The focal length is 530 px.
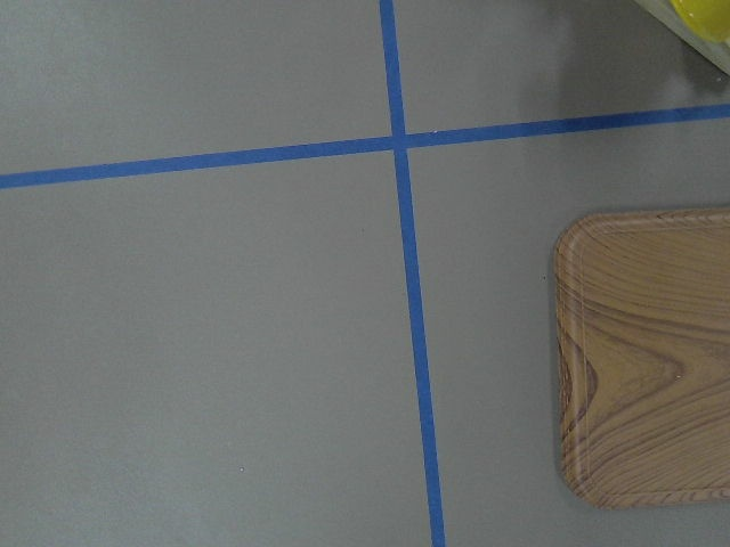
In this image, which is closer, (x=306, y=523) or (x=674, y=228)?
(x=674, y=228)

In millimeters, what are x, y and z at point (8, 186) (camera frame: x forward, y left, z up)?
(388, 263, 66)

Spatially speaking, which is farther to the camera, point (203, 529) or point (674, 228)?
point (203, 529)

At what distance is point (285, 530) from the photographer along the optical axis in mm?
403

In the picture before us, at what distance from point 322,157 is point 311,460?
22.7cm

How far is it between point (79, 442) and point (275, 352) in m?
0.164

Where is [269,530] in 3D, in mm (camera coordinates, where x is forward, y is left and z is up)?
(403, 73, -194)

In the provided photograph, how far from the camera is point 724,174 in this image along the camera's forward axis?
391mm

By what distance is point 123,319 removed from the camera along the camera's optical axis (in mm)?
394

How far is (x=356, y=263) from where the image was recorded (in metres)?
0.393

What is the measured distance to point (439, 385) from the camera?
398 millimetres

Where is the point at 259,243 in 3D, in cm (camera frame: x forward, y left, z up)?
(39.1, 7.8, 2.4)

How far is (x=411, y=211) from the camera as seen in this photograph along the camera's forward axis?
39.1 cm

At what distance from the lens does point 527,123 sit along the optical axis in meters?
0.389

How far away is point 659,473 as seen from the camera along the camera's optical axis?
0.385 m

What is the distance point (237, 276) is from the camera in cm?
39.2

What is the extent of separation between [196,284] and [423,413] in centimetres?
19.5

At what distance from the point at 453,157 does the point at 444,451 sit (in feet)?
0.723

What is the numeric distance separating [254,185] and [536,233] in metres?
0.211

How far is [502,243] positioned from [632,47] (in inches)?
6.77
